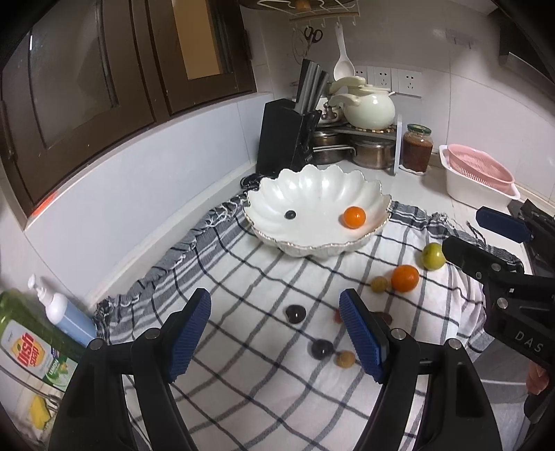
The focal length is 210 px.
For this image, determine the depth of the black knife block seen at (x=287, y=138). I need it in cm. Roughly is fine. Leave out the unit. 48
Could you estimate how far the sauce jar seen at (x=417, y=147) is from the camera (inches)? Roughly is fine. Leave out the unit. 20
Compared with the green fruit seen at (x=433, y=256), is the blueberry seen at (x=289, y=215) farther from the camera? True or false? True.
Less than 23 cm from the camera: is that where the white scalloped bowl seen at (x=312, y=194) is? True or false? False.
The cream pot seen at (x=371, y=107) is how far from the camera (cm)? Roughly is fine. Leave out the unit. 45
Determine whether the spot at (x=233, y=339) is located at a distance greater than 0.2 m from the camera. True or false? True.
